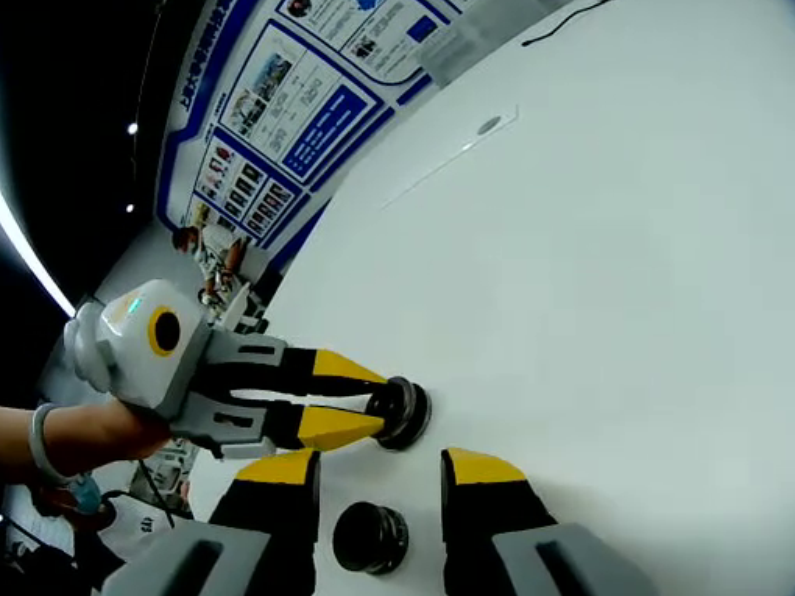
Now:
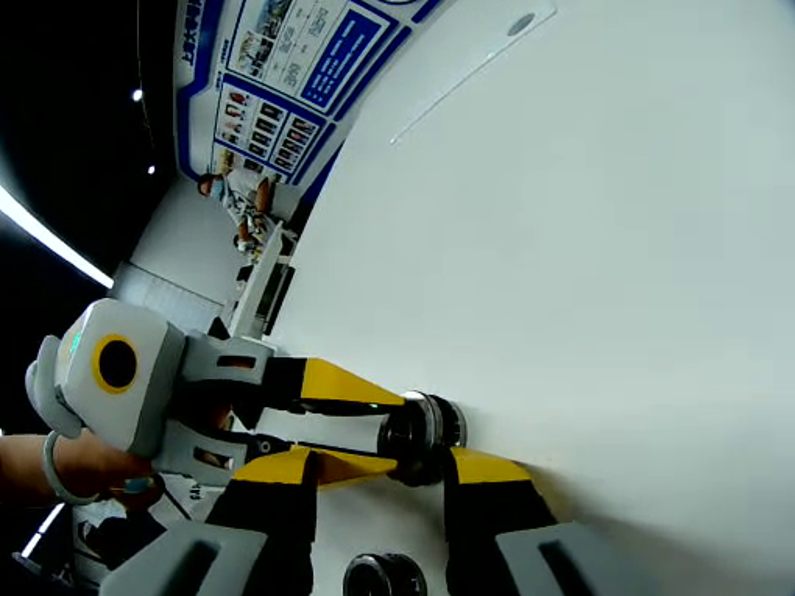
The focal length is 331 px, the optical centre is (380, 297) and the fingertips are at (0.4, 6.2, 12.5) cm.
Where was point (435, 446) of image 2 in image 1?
[409, 417]
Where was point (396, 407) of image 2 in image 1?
[382, 386]
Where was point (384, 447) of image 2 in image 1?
[371, 412]
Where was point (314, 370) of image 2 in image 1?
[323, 357]
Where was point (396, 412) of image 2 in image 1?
[381, 390]
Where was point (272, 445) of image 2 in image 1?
[289, 408]
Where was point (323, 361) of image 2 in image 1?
[329, 351]
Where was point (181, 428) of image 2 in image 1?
[202, 398]
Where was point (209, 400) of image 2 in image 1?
[229, 378]
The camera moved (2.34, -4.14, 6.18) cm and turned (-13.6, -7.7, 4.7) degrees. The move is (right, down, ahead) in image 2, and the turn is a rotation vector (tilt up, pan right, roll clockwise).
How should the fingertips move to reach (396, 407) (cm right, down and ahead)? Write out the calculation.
In image 1: (382, 386)
Lens distortion: small
Without the rotation = (382, 386) rotated by (13.6, 7.7, -4.7) degrees = (430, 304)
Parallax in y = 304 - 407 = -103 px
Pixels from centre = 304 - 297 = 7 px
Depth = (focal length * move down - pixels from centre * move ahead) / parallax = (331 * (-4.14) - 7 * 6.18) / (-103) = (-1370.34 - 43.26) / (-103) = -1413.6 / (-103) = 13.7 cm
Right of the camera: about 0.7 cm
Down from the camera: about 4.8 cm
Offset = (right, down, depth) - fingertips = (0.7, 4.8, 13.7) - (0.4, 6.2, 12.5) = (0.3, -1.4, 1.2) cm
Is that point where the fingertips would close? maybe
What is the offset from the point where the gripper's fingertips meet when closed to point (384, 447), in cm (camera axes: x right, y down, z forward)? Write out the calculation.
In image 1: (371, 412)
Lens distortion: small
Without the rotation = (371, 412) rotated by (13.6, 7.7, -4.7) degrees = (421, 328)
Parallax in y = 328 - 447 = -119 px
Pixels from centre = 328 - 297 = 31 px
Depth = (focal length * move down - pixels from centre * move ahead) / parallax = (331 * (-4.14) - 31 * 6.18) / (-119) = (-1370.34 - 191.58) / (-119) = -1561.92 / (-119) = 13.1 cm
Right of the camera: about 0.2 cm
Down from the camera: about 6.4 cm
Offset = (right, down, depth) - fingertips = (0.2, 6.4, 13.1) - (0.4, 6.2, 12.5) = (-0.2, 0.2, 0.6) cm
Is that point where the fingertips would close? maybe
